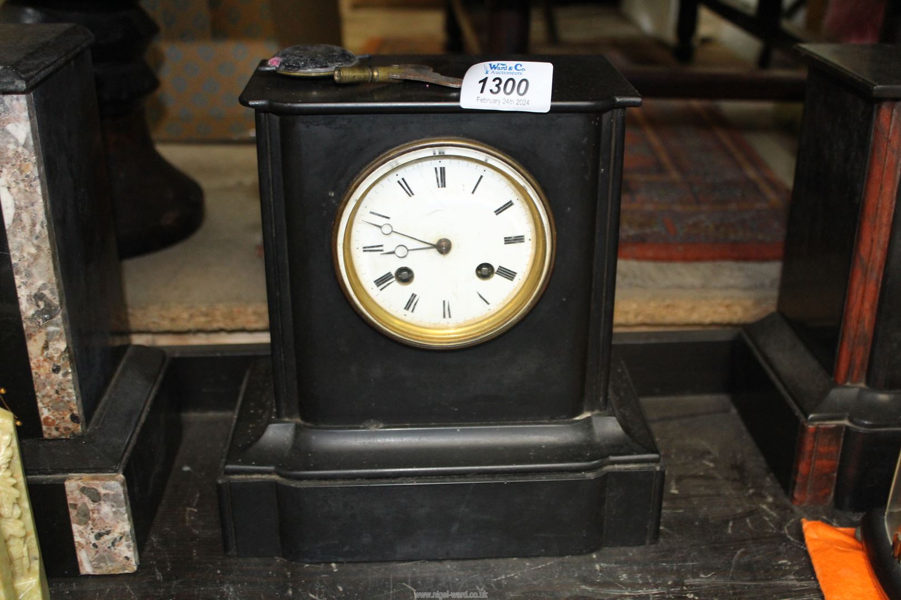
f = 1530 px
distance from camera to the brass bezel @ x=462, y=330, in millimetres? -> around 836 millimetres
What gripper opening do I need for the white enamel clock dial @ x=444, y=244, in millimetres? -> around 117 millimetres
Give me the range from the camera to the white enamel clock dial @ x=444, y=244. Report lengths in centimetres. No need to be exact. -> around 81 centimetres
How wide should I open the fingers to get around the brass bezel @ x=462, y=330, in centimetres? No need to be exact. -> around 12 centimetres
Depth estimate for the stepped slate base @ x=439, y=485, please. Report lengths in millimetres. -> around 853 millimetres
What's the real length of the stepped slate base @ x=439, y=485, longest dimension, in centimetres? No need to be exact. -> around 25 centimetres
